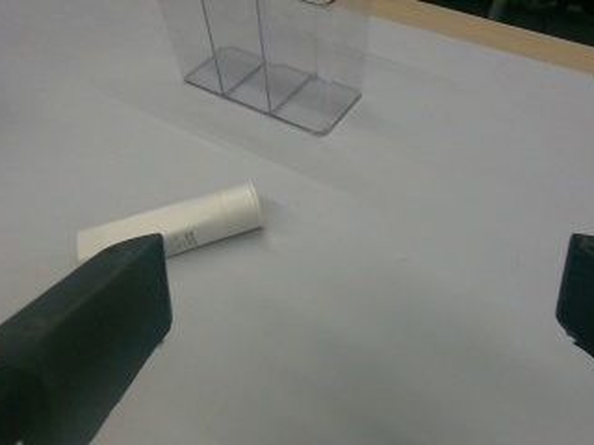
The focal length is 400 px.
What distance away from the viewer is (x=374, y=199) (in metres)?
0.232

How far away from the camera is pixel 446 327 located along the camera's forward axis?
184 mm

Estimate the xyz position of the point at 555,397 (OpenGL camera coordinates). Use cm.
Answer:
(11.0, -7.4, -16.3)

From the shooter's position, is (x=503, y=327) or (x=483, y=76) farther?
(x=483, y=76)

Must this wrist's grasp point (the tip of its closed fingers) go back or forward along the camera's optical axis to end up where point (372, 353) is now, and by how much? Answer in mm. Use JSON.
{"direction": "forward", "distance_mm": 67}

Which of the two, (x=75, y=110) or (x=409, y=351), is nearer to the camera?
(x=409, y=351)

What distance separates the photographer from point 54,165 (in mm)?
259

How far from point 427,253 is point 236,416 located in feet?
0.395

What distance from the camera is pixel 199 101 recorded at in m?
0.295

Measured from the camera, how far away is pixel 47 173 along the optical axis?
0.839 feet

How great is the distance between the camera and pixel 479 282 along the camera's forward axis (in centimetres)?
19.7

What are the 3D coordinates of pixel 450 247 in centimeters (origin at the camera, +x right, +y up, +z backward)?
(8.2, -1.3, -21.0)

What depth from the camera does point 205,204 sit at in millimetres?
205

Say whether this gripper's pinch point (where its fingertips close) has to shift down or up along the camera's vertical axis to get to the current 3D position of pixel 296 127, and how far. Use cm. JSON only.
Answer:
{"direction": "up", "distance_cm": 7.1}

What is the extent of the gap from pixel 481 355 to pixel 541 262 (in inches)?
2.56

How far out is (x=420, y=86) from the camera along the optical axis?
0.976 feet

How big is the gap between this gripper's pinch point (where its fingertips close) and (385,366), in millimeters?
88

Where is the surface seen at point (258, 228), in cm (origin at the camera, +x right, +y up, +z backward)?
(-2.0, -0.4, -22.3)

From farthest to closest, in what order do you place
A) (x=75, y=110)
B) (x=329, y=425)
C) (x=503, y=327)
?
(x=75, y=110), (x=503, y=327), (x=329, y=425)

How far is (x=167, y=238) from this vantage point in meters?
0.199

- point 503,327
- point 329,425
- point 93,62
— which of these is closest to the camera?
point 329,425

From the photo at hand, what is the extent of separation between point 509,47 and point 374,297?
1.043ft

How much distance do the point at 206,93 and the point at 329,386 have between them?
0.737ft

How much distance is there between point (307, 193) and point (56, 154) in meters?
0.163

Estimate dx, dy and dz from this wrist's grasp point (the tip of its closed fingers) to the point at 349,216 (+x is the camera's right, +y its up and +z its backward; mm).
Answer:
(14, 10, -115)

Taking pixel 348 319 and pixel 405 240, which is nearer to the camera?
pixel 348 319

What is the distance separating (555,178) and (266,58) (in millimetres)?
191
